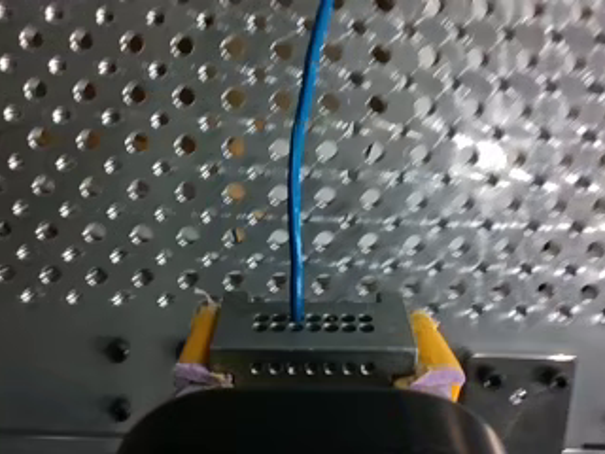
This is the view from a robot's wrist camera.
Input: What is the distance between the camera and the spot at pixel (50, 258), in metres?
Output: about 0.250m
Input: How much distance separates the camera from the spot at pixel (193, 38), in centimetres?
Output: about 23.2cm
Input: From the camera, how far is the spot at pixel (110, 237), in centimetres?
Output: about 24.8cm
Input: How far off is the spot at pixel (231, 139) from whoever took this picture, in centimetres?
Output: about 24.1cm
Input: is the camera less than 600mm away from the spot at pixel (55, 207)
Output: yes
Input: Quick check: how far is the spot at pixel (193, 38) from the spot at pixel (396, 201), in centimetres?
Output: about 10.7cm
